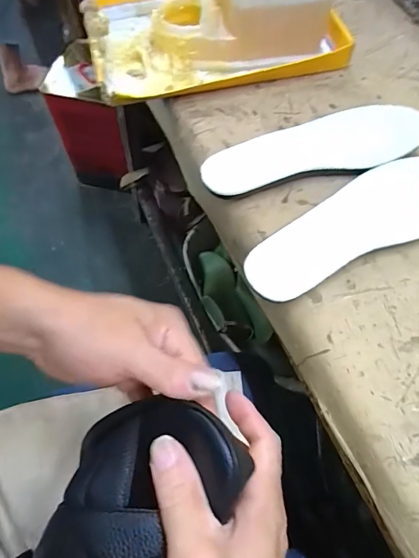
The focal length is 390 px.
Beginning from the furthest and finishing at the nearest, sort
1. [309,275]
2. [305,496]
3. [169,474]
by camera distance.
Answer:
1. [305,496]
2. [309,275]
3. [169,474]

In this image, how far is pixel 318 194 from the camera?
0.407m

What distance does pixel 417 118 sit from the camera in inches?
16.29

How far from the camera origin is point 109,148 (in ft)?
3.757

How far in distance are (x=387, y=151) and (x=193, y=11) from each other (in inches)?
11.87

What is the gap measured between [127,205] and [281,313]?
1014 millimetres

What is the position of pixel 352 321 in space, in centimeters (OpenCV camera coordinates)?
(12.6, 3.8, 34.0)

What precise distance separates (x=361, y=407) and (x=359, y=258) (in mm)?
139

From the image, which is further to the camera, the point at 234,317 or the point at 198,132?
the point at 234,317

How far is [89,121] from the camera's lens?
106.9 cm

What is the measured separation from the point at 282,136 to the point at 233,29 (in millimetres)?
152

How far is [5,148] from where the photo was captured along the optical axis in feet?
4.574

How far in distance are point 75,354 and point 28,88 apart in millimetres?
1600

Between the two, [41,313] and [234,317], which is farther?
[234,317]

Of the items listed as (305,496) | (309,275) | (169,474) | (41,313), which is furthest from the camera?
(305,496)

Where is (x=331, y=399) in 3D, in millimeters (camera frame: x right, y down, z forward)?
(104, 103, 326)

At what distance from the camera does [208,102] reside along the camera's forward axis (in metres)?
0.467

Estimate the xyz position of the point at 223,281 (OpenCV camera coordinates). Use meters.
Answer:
(0.034, 0.006, 0.951)

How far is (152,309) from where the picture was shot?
0.255 m

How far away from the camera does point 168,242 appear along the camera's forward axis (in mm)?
1015

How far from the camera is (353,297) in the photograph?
35.0cm

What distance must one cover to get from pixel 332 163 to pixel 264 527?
33.1cm
